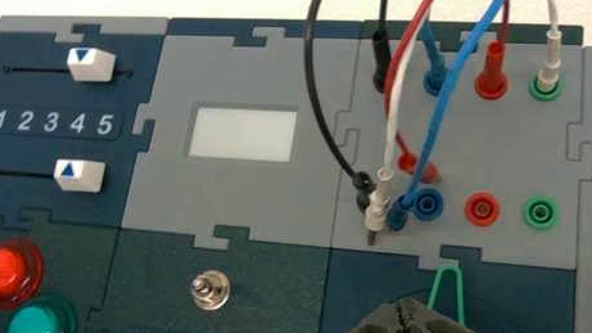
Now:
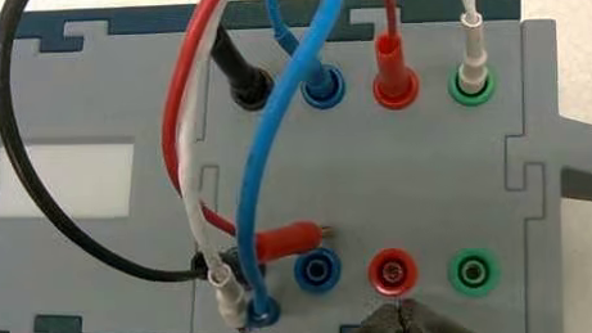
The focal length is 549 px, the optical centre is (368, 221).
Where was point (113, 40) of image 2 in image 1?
[288, 41]
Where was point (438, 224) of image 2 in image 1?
[516, 179]
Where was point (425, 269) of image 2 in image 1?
[506, 208]
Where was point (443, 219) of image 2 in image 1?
[520, 176]
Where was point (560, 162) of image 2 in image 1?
out of view
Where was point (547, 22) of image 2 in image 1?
out of view
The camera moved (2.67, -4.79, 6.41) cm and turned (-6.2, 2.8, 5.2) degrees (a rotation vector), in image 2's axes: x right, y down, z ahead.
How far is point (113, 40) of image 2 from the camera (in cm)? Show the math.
Match in image 1: (288, 41)
Lens distortion: small
Corrected for the turn = (288, 41) rotated by (6.2, -2.8, -5.2) degrees = (237, -20)
Disparity in x = 237 - 113 = 124 px
Pixels from centre = 237 - 368 = -131 px
Depth = (focal length * move right - pixels from centre * move ahead) / disparity = (549 * 2.67 - (-131) * 6.41) / 124 = (1465.83 - (-839.71)) / 124 = 2305.54 / 124 = 18.6 cm
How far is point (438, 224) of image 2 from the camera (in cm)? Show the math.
Match in image 1: (516, 179)
Lens distortion: small
Corrected for the turn = (516, 179) rotated by (6.2, -2.8, -5.2) degrees = (483, 107)
Disparity in y = 107 - 224 = -117 px
Pixels from centre = 107 - 221 = -114 px
Depth = (focal length * move down - pixels from centre * move ahead) / disparity = (549 * (-4.79) - (-114) * 6.41) / (-117) = (-2629.71 - (-730.74)) / (-117) = -1898.97 / (-117) = 16.2 cm
